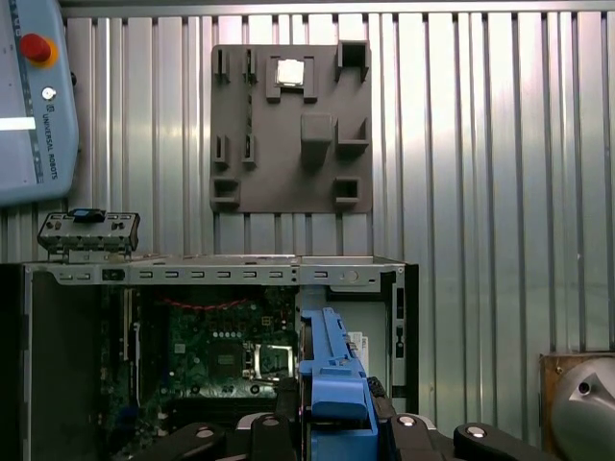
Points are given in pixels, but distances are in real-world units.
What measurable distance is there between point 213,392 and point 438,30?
1.807 feet

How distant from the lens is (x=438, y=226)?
0.492m

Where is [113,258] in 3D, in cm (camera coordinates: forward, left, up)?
(36.4, 18.7, -2.3)

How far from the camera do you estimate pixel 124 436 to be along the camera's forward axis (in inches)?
18.16

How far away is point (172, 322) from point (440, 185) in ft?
1.259

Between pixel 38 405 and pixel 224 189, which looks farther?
pixel 224 189

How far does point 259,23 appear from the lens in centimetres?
49.5

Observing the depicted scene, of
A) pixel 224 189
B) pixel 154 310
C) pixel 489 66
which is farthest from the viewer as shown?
pixel 489 66

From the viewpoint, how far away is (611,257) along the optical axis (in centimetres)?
49.4

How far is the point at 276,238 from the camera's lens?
49.0cm

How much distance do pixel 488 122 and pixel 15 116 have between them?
0.596 metres

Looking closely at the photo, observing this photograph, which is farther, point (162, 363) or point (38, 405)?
point (162, 363)

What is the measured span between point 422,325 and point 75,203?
0.476 meters

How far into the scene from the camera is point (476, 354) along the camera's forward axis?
49.1 cm

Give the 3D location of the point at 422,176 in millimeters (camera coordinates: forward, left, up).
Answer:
(493, -149, 76)

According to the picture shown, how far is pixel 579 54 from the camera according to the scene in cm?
49.9

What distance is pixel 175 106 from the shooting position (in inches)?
19.36
